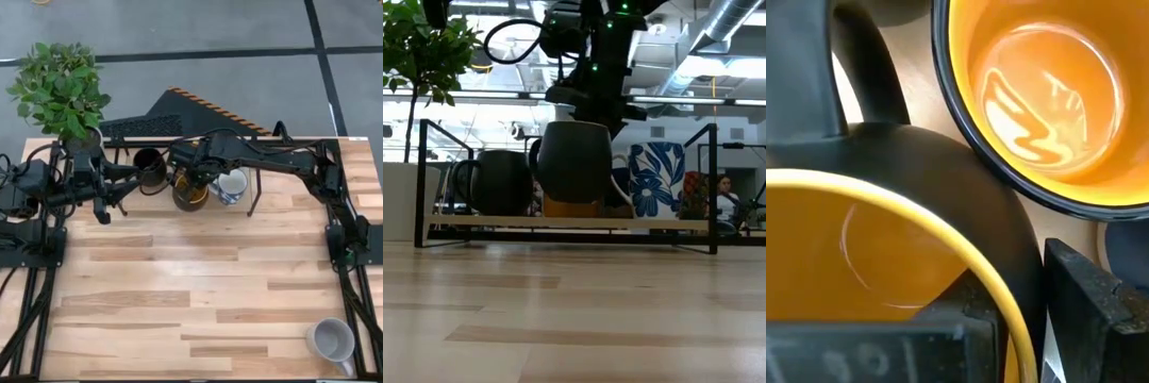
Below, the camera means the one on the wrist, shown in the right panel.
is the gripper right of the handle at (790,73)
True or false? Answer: True.
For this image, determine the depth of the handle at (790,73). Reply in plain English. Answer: Looks like 2.8in.
